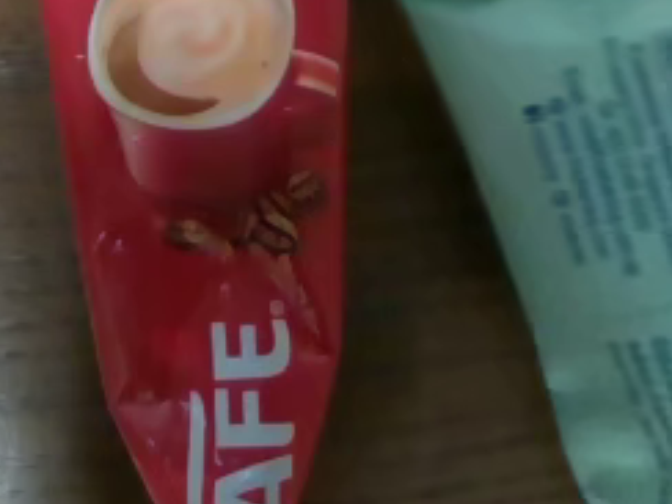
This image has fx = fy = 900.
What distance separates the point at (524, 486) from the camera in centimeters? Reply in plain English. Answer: It's roughly 11.8 cm from the lens.
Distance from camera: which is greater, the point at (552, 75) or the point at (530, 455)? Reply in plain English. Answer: The point at (530, 455) is the more distant one.
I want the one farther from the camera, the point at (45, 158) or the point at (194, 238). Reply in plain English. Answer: Looks like the point at (45, 158).
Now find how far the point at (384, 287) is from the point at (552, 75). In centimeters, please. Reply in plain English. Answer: Approximately 3.4 cm.
